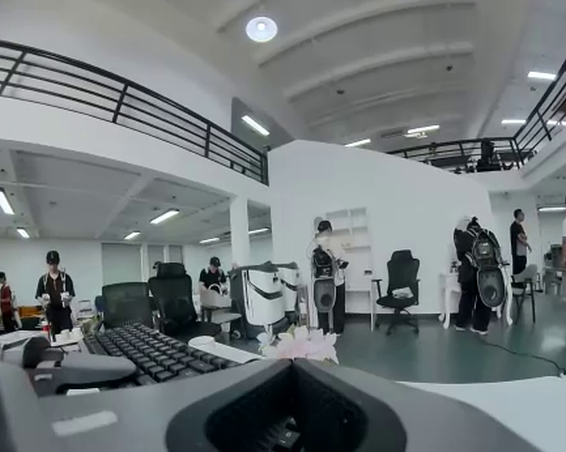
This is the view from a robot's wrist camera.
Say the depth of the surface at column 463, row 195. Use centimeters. 227.5 cm.
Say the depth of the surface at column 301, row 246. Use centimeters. 339.3 cm.
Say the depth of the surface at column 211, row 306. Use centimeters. 197.6 cm.
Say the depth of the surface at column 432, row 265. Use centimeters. 234.7 cm.
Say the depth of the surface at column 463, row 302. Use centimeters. 170.4 cm.
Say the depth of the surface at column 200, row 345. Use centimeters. 45.5 cm.
